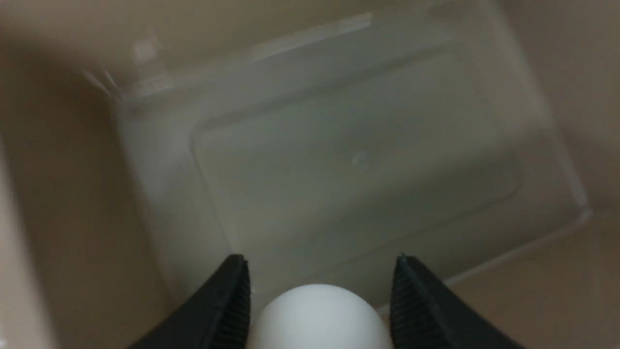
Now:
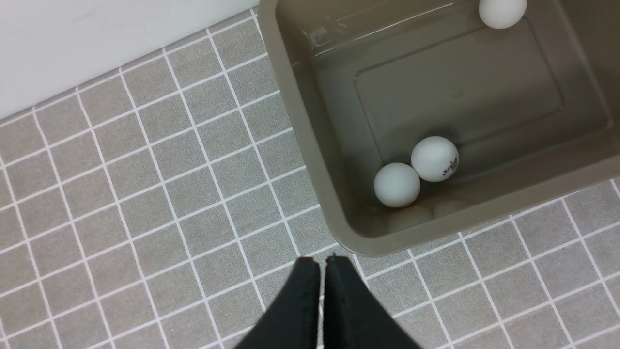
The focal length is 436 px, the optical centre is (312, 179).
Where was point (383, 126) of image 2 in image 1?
[243, 225]
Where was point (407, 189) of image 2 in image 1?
out of view
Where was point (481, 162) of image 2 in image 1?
hidden
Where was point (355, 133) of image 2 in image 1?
[193, 238]
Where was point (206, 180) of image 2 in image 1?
out of view
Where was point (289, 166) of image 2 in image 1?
hidden
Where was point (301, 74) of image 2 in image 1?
[53, 149]
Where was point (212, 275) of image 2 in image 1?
out of view
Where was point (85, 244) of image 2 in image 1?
out of view
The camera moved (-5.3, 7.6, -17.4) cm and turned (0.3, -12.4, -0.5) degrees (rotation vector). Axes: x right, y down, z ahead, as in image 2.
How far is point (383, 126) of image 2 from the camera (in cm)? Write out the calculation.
Same point in image 1: (243, 225)
Lens distortion: small
With the camera's turn undone = (243, 225) rotated by (-0.3, 12.4, 0.5) degrees = (338, 227)
Disparity in y = 227 - 126 = 101 px
Pixels from centre = 227 - 179 = 48 px
Depth = (focal length × move down - pixels from centre × move ahead) / disparity = (436 × 7.6 - 48 × (-17.4)) / 101 = (3313.6 - (-835.2)) / 101 = 4148.8 / 101 = 41.1 cm
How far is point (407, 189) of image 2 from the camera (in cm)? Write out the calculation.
Same point in image 1: out of view, so can't triangulate
Depth by eye ≈ 37.5 cm
